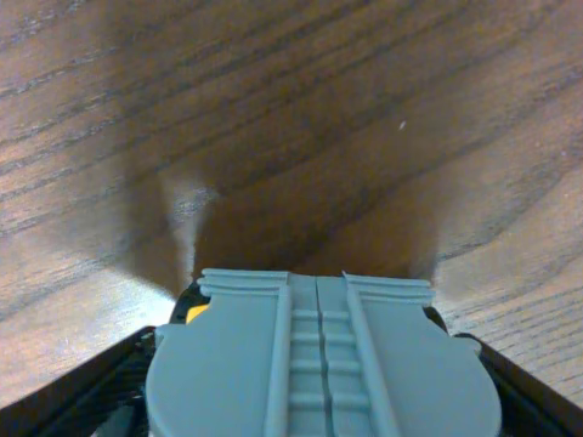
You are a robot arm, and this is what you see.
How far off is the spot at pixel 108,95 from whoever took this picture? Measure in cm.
9.3
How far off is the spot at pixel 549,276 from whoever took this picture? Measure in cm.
10.6
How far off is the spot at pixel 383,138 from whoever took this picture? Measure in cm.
9.5
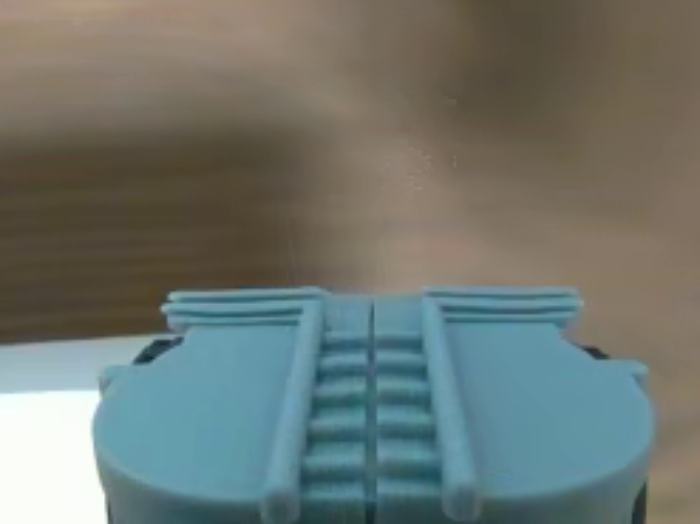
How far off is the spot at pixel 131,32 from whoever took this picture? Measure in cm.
29.6
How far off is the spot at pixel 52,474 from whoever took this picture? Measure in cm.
30.3
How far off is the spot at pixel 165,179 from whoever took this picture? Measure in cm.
29.8
